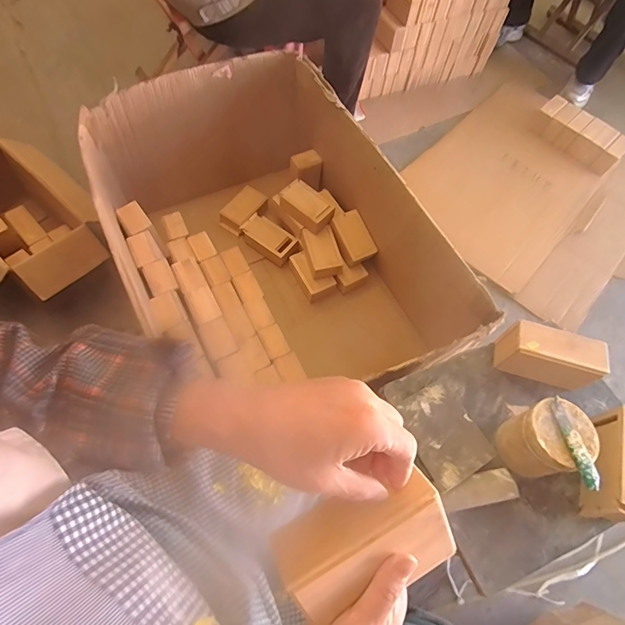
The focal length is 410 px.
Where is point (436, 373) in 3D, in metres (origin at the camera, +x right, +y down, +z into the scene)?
(0.183, 0.090, 0.608)

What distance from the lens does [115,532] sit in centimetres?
24.2

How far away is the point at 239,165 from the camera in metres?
1.25

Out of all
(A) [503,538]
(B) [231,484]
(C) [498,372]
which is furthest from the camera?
(C) [498,372]

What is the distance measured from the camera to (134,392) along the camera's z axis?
25.1cm

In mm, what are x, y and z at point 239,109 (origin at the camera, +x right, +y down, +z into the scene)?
(-192, -532, 1080)

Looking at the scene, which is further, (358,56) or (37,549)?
(358,56)

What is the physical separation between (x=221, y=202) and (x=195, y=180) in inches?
4.26

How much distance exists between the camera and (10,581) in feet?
0.59

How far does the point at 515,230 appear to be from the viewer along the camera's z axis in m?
1.23

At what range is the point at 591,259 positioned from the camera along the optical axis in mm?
1187

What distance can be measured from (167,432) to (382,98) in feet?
5.07

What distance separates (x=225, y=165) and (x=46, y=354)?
3.523 ft

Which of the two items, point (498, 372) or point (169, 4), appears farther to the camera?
point (169, 4)

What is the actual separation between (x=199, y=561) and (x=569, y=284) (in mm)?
1161

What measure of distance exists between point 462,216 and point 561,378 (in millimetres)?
758

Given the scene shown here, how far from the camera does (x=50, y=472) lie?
233mm

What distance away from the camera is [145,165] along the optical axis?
1.11m

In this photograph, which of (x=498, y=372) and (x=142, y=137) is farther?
(x=142, y=137)

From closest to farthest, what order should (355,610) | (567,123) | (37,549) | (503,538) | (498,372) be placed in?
(37,549), (355,610), (503,538), (498,372), (567,123)

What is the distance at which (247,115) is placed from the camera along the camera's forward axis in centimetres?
110.3

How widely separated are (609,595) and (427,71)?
155.4 cm

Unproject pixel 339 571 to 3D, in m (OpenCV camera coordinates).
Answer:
(0.019, 0.179, 0.285)
